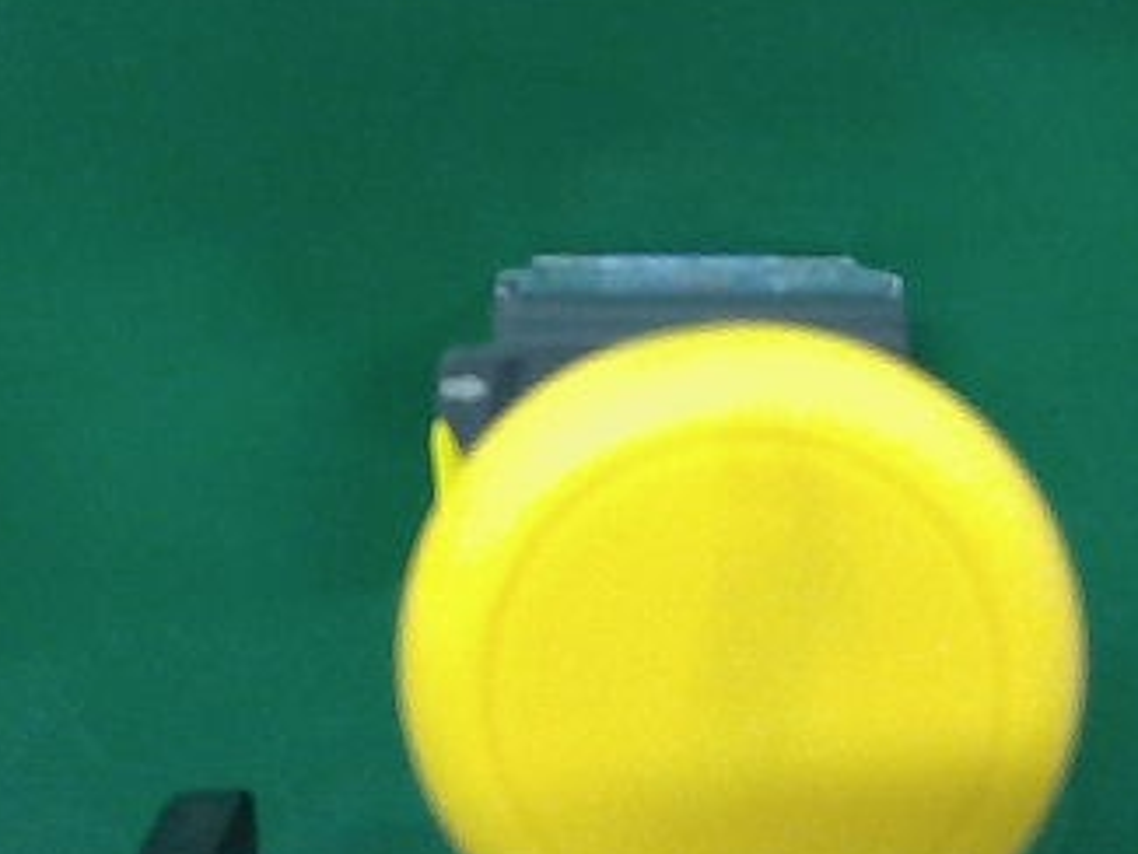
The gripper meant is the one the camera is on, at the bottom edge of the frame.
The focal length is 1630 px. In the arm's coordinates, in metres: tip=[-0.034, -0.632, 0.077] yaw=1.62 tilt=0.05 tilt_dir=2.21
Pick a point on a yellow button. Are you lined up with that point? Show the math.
Yellow button: at (740, 656)
Where the gripper would land: (743, 816)
Gap right in the picture ≈ -0.003 m
Gap up in the picture ≈ 0.024 m
Picture right, in the arm's axes = (cos(yaw), sin(yaw)) = (cos(1.62), sin(1.62)) = (-0.049, 0.999)
Picture up, in the arm's axes = (-sin(yaw), cos(yaw)) = (-0.999, -0.049)
Move = gap right × picture right + gap up × picture up = -0.003 × (-0.049, 0.999) + 0.024 × (-0.999, -0.049) = (-0.024, -0.004) m
Goal = tip + move = (-0.034, -0.632) + (-0.024, -0.004) = (-0.058, -0.636) m
Distance to move = √((-0.024)² + (-0.004)²) = 0.024 m
Lined up (within 0.02 m)? 0.024 ≥ 0.02, so no
